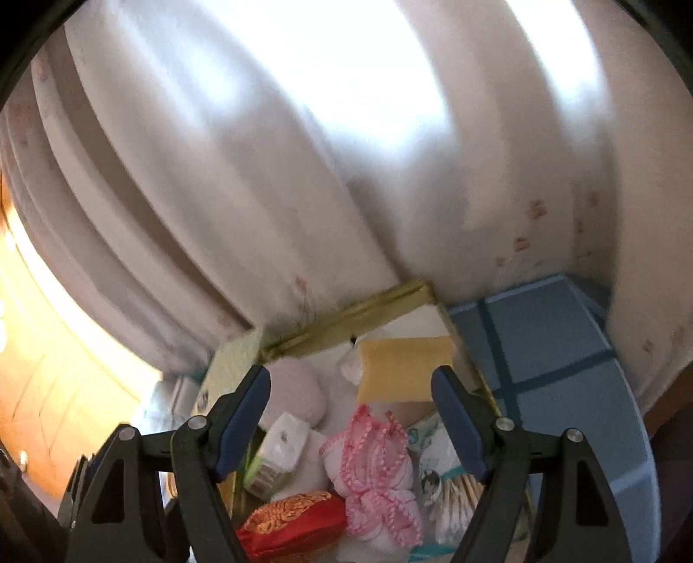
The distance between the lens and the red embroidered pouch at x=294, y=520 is 10.3 centimetres.
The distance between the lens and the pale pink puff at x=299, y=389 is 22.0 centimetres.
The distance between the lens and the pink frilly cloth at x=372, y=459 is 13.0 centimetres.
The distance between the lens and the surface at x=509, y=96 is 11.3 centimetres.
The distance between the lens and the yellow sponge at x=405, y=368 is 15.5 centimetres.
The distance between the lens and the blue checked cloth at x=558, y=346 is 16.9 centimetres.
